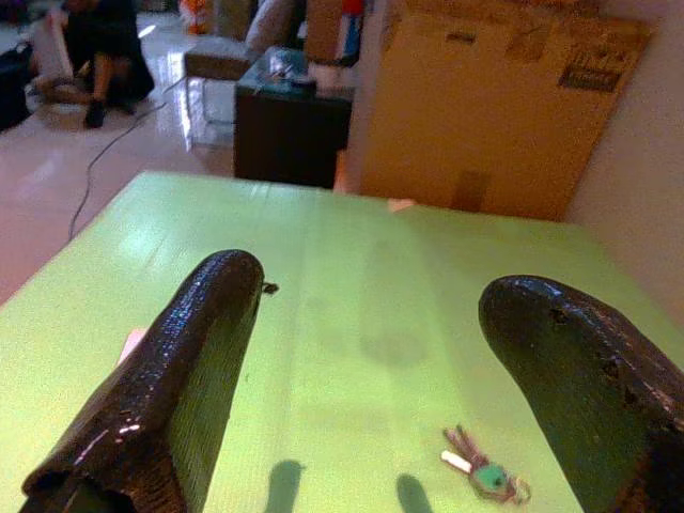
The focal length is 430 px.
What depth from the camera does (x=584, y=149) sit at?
0.594m

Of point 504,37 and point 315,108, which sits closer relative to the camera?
point 504,37

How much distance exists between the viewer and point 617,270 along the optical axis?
532 millimetres

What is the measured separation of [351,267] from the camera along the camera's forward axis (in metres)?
0.443

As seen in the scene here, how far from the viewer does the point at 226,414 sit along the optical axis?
8.2 centimetres

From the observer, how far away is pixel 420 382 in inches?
12.81

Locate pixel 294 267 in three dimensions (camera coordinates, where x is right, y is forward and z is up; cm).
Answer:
(-4.7, 42.6, -1.6)

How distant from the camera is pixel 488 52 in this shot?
20.73 inches

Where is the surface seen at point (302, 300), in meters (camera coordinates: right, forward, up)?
(-0.035, 0.384, -0.043)

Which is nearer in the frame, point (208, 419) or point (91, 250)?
point (208, 419)

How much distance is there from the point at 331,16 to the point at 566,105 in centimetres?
80.2

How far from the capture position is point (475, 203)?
63.5 cm

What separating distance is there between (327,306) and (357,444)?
0.134 metres

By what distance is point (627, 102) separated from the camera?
1.827 ft

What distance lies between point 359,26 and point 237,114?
18.02 inches

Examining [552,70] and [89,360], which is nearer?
[89,360]

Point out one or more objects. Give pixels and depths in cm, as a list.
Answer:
- keys [481, 475]: 26.5 cm
- green table [353, 279]: 42.5 cm

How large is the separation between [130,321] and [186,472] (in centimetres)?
30.3
